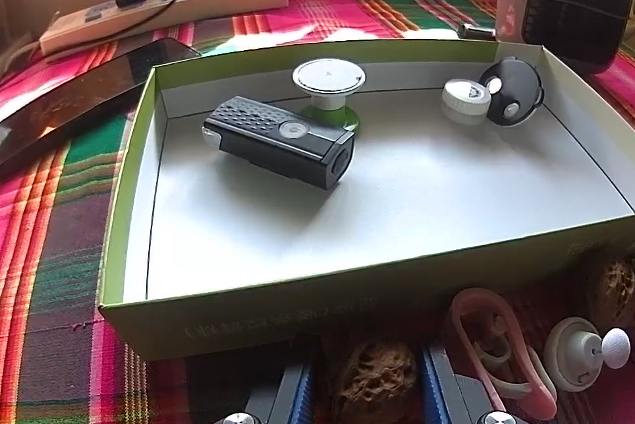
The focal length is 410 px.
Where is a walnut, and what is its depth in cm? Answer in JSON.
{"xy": [371, 381], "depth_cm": 10.2}
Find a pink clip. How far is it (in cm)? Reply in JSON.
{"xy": [477, 306], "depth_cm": 12.7}
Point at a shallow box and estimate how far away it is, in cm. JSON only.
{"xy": [221, 253], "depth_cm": 14.9}
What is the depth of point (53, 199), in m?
0.163
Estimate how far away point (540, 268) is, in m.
0.139
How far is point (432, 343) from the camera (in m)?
0.109
